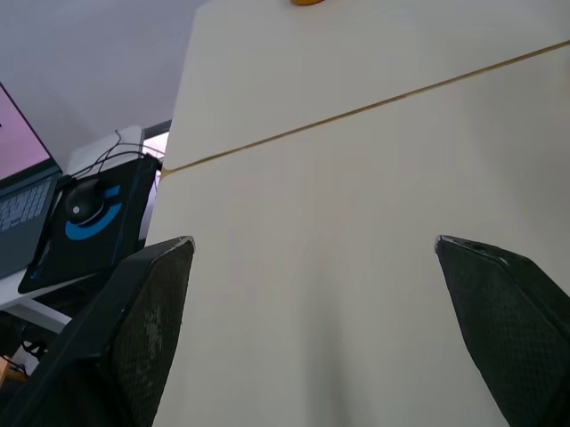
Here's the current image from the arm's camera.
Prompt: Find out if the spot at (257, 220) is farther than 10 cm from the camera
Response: yes

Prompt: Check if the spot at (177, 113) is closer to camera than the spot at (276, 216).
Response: no

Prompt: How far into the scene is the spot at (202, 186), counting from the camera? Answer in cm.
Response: 28.5 cm

